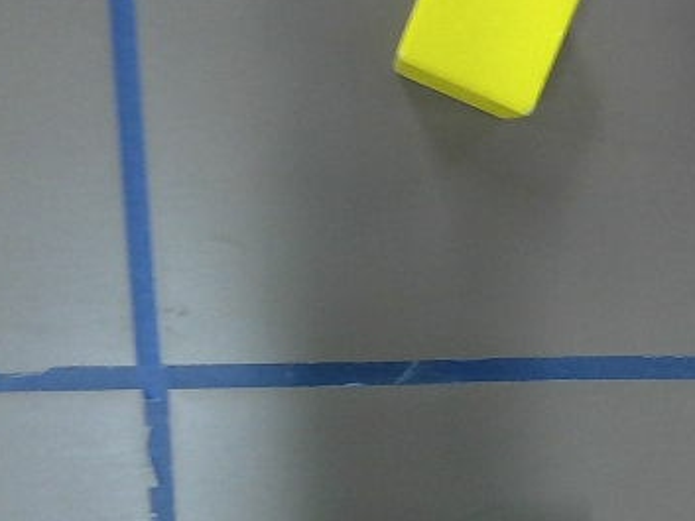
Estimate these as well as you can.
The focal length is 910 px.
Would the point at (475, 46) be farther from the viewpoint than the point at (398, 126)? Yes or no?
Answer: No
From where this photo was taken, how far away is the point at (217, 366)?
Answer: 37.4cm
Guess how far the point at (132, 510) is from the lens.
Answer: 38.2cm
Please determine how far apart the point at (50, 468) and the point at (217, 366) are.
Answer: 8.1cm
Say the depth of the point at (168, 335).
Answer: 37.2cm
